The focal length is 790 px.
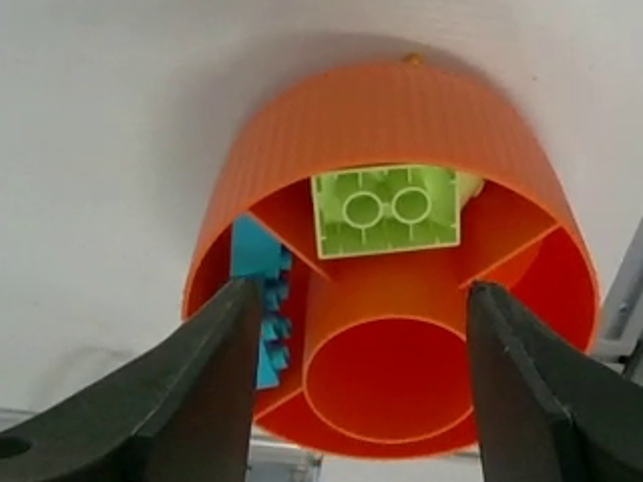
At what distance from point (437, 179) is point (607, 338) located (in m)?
0.24

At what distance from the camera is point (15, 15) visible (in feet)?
1.04

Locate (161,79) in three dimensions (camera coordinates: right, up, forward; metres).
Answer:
(-0.066, 0.068, 0.331)

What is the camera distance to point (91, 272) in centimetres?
39.9

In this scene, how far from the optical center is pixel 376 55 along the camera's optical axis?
320mm

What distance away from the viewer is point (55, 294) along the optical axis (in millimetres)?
409

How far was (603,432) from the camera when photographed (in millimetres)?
76

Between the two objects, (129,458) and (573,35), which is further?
(573,35)

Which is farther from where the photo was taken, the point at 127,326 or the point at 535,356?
the point at 127,326

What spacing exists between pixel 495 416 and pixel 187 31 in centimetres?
24.5

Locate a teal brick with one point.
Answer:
(272, 294)

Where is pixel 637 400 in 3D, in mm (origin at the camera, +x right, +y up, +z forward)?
(35, -17, 86)

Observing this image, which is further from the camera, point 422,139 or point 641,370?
point 641,370

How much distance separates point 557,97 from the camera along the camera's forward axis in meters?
0.33

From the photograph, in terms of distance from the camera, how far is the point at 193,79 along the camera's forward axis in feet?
1.08

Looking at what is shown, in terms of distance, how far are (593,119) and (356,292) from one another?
0.15m

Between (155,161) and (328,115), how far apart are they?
116mm

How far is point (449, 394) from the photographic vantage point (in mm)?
287

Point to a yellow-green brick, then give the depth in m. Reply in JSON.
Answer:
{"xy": [386, 211], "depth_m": 0.258}
